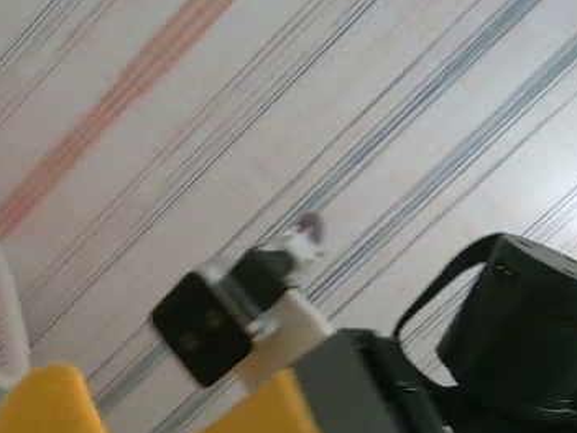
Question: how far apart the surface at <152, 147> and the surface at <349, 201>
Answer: 8.7 inches

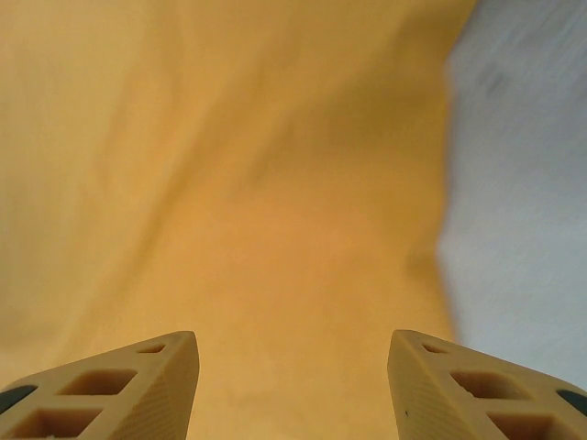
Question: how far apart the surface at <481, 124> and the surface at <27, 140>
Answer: 11.9 inches

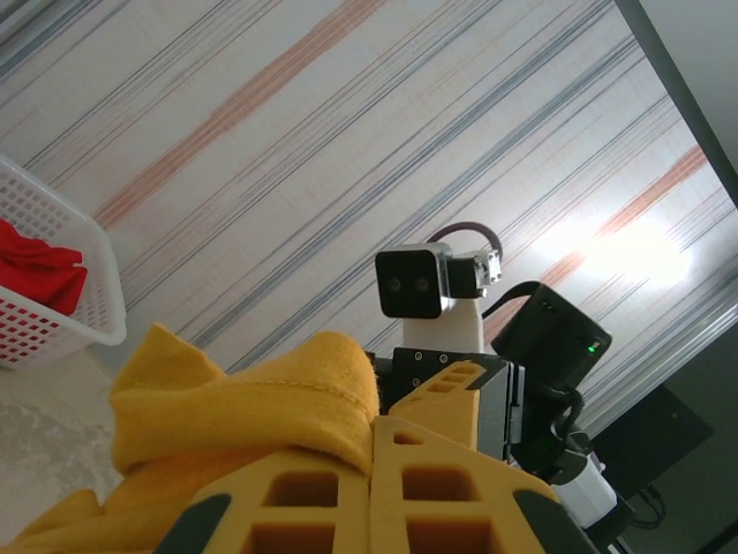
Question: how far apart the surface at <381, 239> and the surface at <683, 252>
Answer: 21.4 inches

